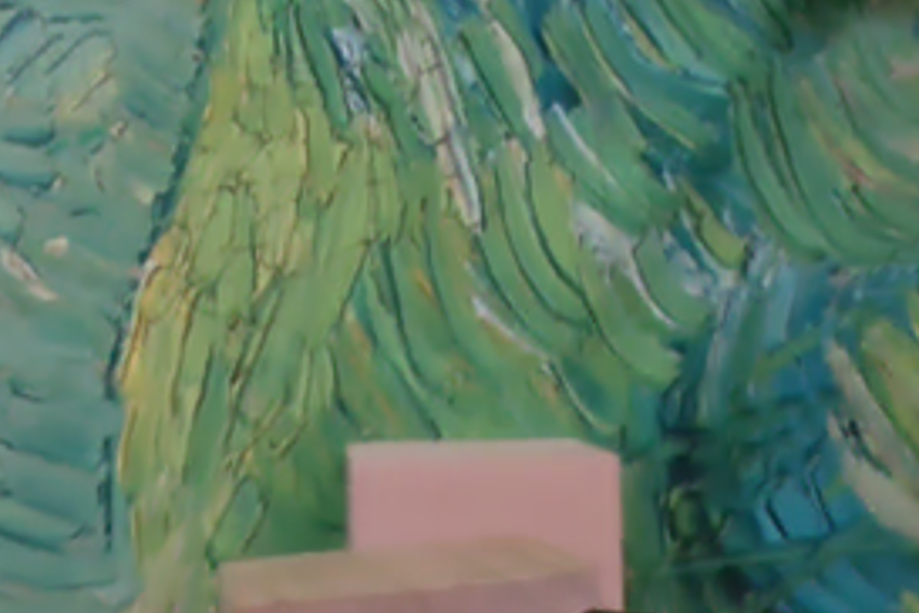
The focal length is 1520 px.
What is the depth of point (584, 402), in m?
0.398
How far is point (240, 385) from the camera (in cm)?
39.1
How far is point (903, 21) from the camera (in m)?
0.411
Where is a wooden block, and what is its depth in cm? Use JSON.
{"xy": [432, 486], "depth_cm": 34.3}
